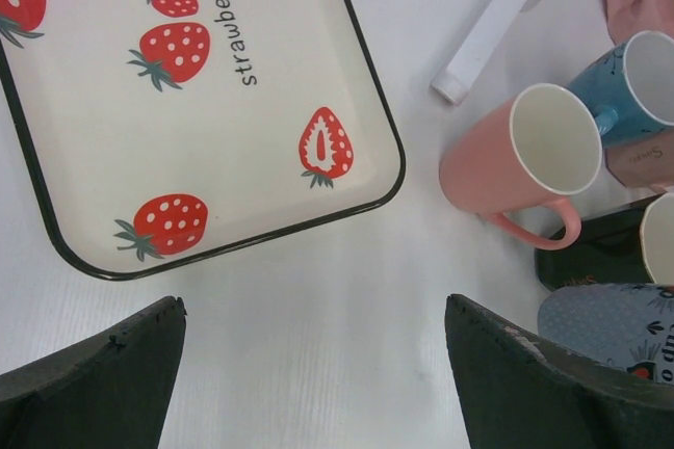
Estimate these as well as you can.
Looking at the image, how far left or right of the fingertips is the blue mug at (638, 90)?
Right by 272 millimetres
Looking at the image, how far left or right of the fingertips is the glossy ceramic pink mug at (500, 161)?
Right by 128 millimetres
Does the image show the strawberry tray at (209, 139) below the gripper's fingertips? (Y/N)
N
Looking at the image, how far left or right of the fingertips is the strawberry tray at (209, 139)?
Left by 78 millimetres
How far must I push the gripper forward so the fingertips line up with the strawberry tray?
195 millimetres
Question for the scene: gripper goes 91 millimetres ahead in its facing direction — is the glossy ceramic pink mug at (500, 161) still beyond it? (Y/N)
Y
